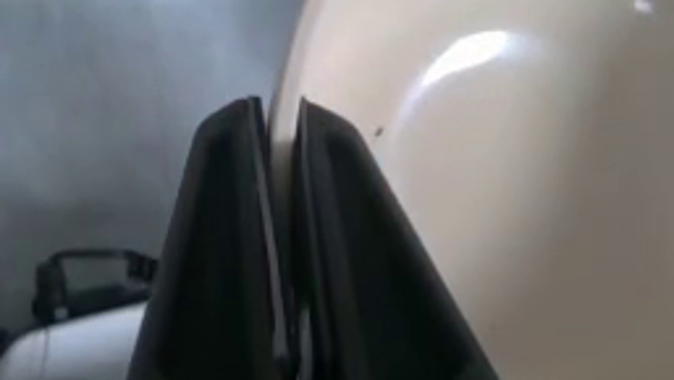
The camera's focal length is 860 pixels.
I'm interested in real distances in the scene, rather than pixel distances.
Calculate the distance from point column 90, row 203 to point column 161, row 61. 18.6 centimetres
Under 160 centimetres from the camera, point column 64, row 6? yes
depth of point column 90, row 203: 91.2 centimetres
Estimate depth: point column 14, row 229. 86.7 centimetres
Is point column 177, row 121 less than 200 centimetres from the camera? yes
